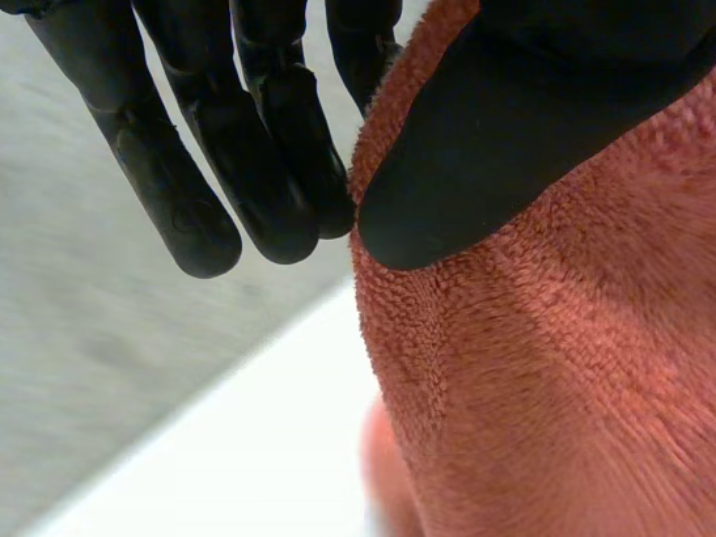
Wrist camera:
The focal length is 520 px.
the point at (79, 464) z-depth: 51.1 centimeters
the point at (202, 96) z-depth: 12.2 centimeters
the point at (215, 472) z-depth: 40.7 centimeters
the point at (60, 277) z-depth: 52.3 centimeters
